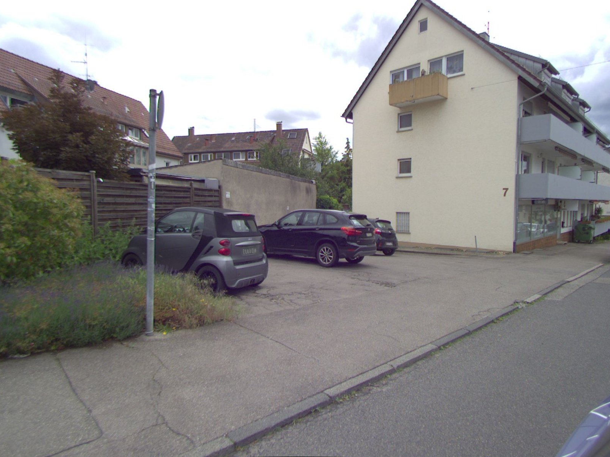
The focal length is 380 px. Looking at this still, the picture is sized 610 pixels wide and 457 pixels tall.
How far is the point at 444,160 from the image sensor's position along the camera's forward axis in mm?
21314

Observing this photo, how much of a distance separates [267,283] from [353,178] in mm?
18782

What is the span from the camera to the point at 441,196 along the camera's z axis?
2157 centimetres

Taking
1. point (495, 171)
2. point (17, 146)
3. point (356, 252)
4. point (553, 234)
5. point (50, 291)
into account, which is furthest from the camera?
point (553, 234)

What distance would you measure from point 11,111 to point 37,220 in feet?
11.8

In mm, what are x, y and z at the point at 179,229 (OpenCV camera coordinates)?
(-2513, 17, 7528)

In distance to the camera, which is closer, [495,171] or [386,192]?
[495,171]

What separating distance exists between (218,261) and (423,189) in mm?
18185

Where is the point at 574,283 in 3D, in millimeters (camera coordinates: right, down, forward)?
(6990, 1373, 9943)

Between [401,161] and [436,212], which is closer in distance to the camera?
[436,212]

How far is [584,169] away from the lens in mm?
29245

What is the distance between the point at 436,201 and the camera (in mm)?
21817

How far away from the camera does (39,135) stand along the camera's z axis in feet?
24.4

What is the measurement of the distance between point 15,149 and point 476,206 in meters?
19.6

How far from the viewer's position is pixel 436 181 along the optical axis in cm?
2172

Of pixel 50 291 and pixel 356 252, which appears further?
pixel 356 252

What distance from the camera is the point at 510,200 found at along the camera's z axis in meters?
19.1

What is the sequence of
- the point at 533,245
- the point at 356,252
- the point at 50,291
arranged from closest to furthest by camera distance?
the point at 50,291
the point at 356,252
the point at 533,245

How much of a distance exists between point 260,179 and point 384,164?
10.3 metres

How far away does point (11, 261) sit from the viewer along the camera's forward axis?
5.10 meters

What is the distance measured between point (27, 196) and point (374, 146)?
861 inches

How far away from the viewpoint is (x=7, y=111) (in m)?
7.46

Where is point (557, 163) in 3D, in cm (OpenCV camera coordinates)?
(1647, -407, 2489)
